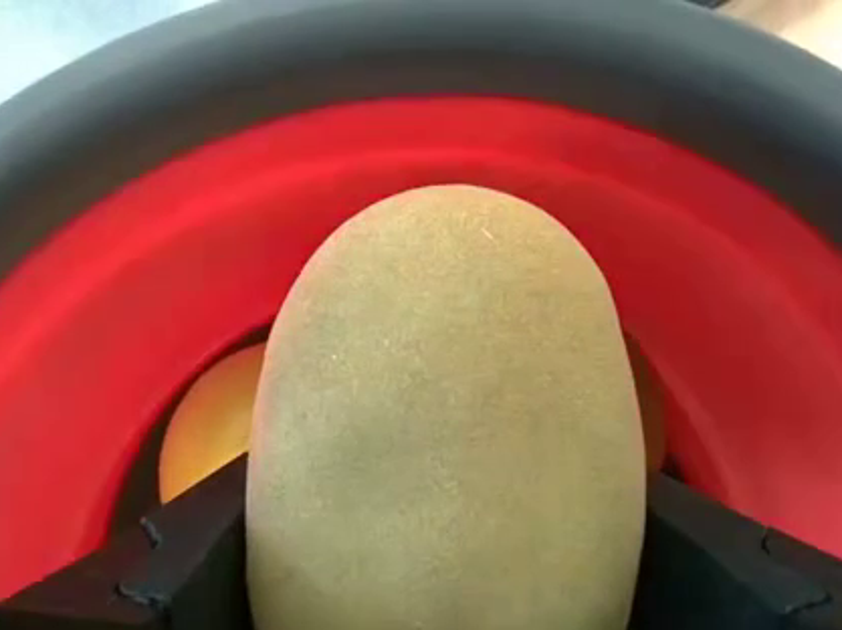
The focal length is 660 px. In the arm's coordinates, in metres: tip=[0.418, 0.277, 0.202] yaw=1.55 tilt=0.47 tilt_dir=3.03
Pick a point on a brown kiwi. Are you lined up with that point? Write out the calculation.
Brown kiwi: at (427, 406)
Spot straight below the gripper: (430, 484)
Offset right in the picture ≈ -0.006 m
Offset up in the picture ≈ 0.010 m
Picture right, in the arm's axes = (cos(yaw), sin(yaw)) = (cos(1.55), sin(1.55)) = (0.021, 1.000)
Picture up, in the arm's axes = (-sin(yaw), cos(yaw)) = (-1.000, 0.021)
Move = offset right * picture right + offset up * picture up = -0.006 * (0.021, 1.000) + 0.010 * (-1.000, 0.021) = (-0.010, -0.006) m
Goal = tip + move = (0.418, 0.277) + (-0.010, -0.006) = (0.408, 0.271) m
Distance to move = sqrt((-0.010)^2 + (-0.006)^2) = 0.012 m
Lined up (within 0.02 m)? 0.012 < 0.02, so yes
